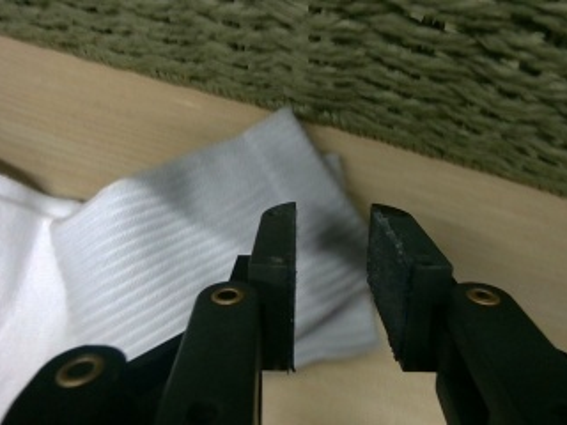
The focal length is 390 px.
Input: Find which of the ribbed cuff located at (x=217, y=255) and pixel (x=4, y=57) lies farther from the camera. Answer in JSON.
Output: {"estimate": "pixel (x=4, y=57)"}
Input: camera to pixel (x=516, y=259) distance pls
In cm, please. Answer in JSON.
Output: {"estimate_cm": 13.6}
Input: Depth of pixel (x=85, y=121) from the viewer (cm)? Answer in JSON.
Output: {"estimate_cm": 15.7}
